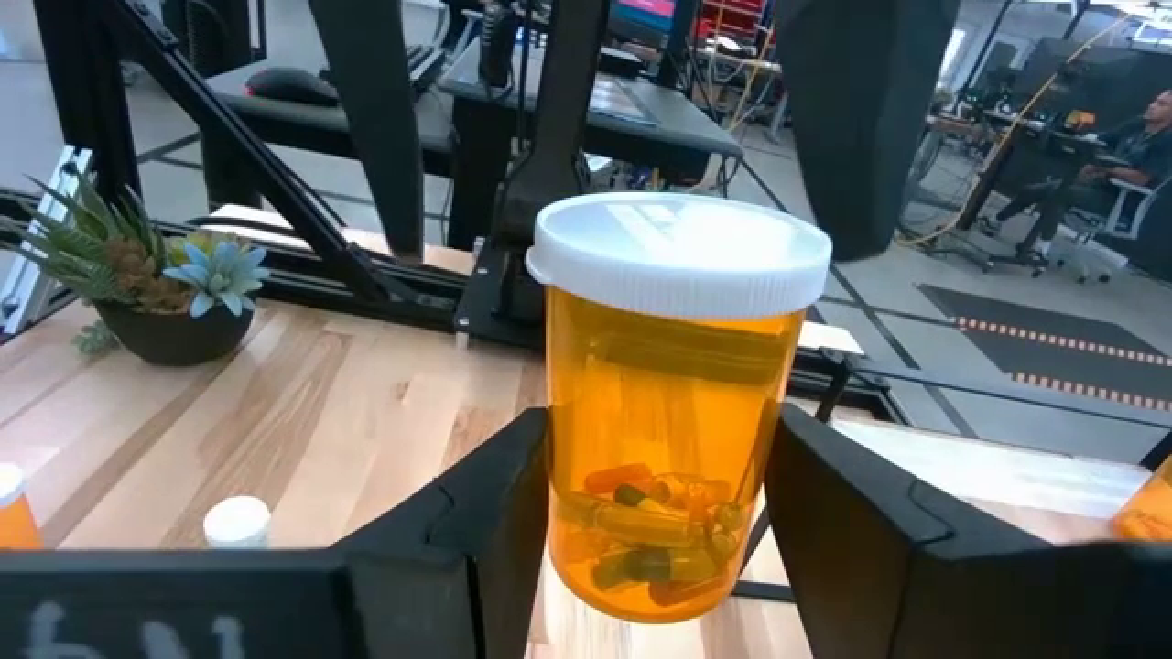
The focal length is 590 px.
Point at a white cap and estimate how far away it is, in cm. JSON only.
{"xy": [682, 253], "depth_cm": 8.2}
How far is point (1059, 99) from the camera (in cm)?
374.0
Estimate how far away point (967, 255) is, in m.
3.92
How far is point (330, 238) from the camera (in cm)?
51.2
